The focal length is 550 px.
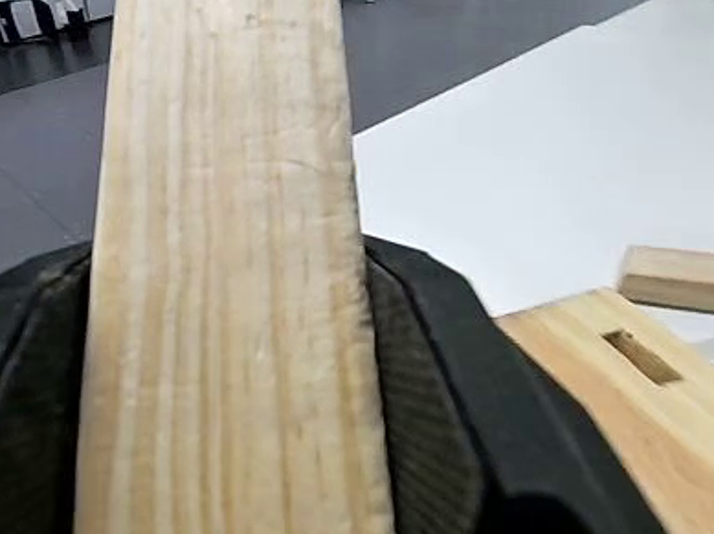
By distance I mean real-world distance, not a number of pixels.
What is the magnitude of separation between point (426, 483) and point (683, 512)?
0.586ft

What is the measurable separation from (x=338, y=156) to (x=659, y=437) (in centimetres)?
20.0

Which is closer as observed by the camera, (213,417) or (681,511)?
(213,417)

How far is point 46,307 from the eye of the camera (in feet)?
0.21

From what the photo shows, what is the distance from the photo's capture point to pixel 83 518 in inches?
2.50

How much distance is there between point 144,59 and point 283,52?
22 mm

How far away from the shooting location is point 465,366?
62mm

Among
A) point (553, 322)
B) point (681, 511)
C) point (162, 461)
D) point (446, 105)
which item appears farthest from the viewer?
point (446, 105)

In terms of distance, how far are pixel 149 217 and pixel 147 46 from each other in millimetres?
28

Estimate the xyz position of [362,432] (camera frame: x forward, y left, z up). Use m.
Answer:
(0.072, 0.000, -0.021)

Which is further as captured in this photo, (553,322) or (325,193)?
(553,322)

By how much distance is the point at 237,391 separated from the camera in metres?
0.07

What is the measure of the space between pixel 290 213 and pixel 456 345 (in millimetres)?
30

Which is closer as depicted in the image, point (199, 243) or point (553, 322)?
point (199, 243)

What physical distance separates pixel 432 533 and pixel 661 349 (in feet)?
0.76

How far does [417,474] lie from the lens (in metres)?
0.07

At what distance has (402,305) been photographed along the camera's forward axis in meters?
0.07

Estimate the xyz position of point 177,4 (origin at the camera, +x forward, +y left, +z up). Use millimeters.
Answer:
(84, 28, 42)

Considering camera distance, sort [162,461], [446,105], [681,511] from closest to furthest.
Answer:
[162,461], [681,511], [446,105]

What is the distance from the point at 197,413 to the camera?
0.07 m

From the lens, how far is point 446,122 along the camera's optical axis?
0.58m

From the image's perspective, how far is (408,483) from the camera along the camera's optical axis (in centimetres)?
6.9

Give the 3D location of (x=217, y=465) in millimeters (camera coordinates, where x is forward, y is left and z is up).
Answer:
(68, 17, -24)
